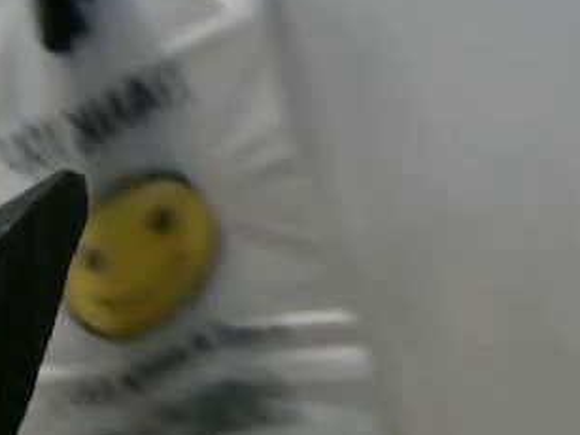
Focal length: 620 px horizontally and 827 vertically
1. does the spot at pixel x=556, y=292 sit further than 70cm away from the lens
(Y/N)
N
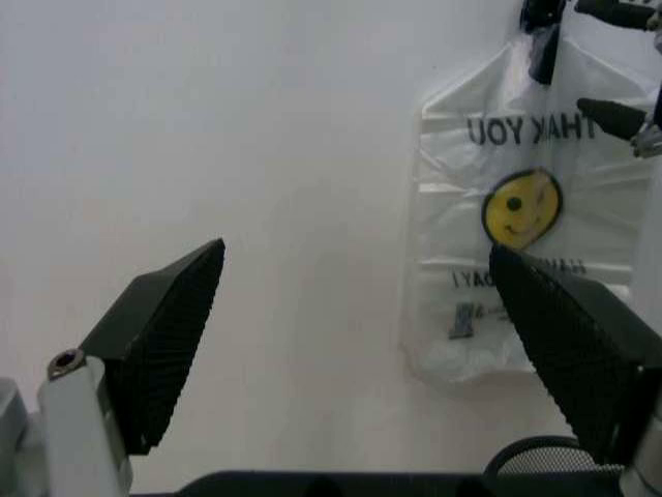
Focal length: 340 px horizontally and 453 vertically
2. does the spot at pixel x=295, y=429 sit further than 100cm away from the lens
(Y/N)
N
